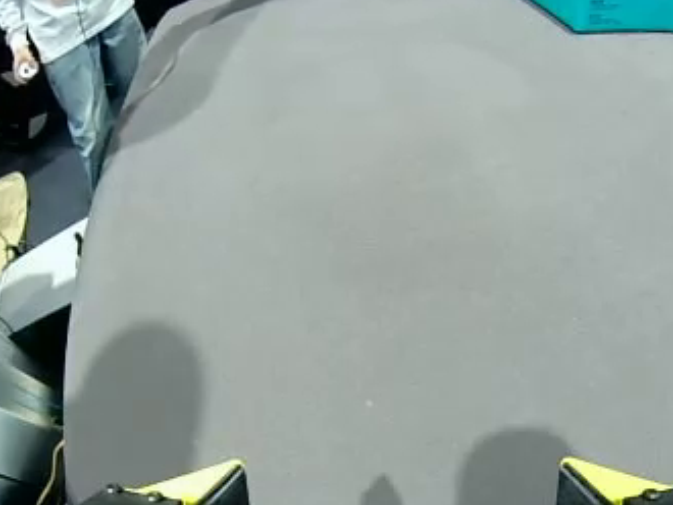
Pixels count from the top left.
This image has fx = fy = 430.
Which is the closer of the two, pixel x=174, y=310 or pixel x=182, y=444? pixel x=182, y=444
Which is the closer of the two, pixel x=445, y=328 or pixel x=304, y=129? pixel x=445, y=328
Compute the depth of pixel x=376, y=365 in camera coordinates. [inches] 10
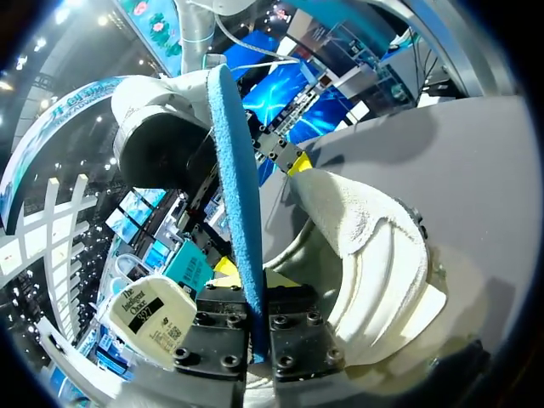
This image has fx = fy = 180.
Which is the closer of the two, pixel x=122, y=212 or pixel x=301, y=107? pixel x=301, y=107
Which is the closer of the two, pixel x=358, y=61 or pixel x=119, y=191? pixel x=358, y=61
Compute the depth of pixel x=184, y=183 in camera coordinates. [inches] 6
